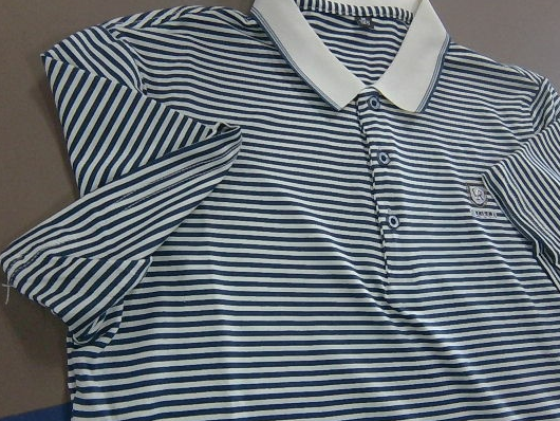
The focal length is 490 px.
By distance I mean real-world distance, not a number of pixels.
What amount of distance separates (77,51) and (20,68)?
0.119ft

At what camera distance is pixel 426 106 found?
413 millimetres

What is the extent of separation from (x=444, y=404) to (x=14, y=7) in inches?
15.20

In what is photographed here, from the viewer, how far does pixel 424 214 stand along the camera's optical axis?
0.38 metres

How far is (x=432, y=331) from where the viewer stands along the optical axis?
34.6 cm

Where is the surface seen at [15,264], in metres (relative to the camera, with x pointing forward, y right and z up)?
(0.268, -0.142, -0.029)

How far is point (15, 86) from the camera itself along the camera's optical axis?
1.012 feet

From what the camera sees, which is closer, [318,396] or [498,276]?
[318,396]

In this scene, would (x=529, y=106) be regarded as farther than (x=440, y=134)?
Yes

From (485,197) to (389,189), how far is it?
10.2 cm

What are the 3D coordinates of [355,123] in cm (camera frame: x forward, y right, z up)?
(38.8, 6.0, 6.9)

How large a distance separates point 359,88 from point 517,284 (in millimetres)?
203

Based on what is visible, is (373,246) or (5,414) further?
(373,246)

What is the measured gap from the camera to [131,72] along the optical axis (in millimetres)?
324

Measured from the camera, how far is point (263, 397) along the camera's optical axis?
11.41 inches

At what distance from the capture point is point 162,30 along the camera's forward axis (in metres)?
0.36

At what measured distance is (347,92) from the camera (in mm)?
390

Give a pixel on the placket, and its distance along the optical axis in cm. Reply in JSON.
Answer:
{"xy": [383, 160], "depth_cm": 37.6}
